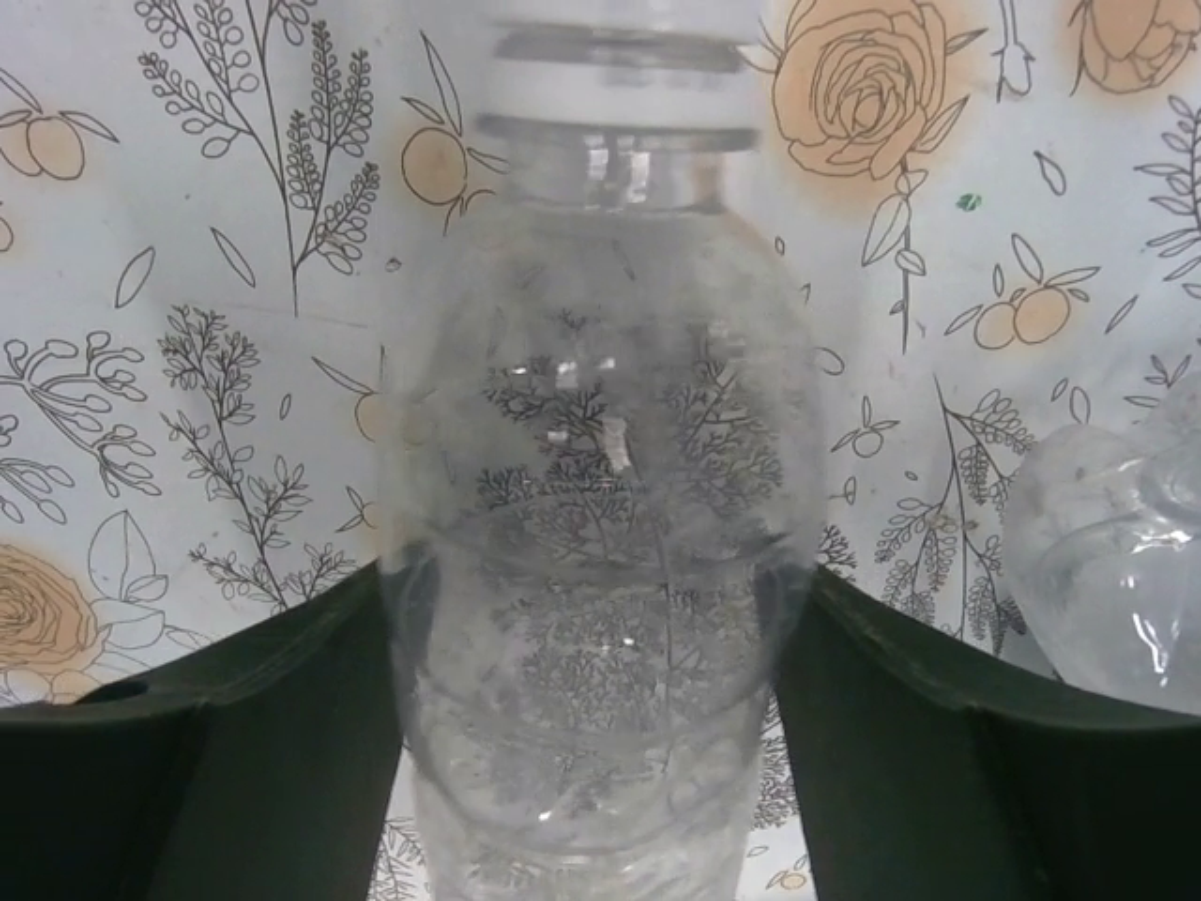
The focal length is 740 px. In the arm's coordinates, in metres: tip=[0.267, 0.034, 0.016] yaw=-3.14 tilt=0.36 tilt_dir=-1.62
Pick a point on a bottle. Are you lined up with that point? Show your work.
Bottle: pixel (603, 488)
Where the gripper would land: (594, 543)
Offset right in the picture ~ 0.002 m
Offset up in the picture ~ 0.014 m
Picture right, in the arm's axes = (cos(yaw), sin(yaw)) = (cos(-3.14), sin(-3.14)) = (-1.000, -0.002)
Picture up, in the arm's axes = (-sin(yaw), cos(yaw)) = (0.002, -1.000)
Move = offset right * picture right + offset up * picture up = 0.002 * (-1.000, -0.002) + 0.014 * (0.002, -1.000) = (-0.002, -0.014) m
Goal = tip + move = (0.267, 0.034) + (-0.002, -0.014) = (0.265, 0.020) m
Length of the move = sqrt((-0.002)**2 + (-0.014)**2) = 0.014 m
Lined up (within 0.02 m)? 0.014 < 0.02, so yes
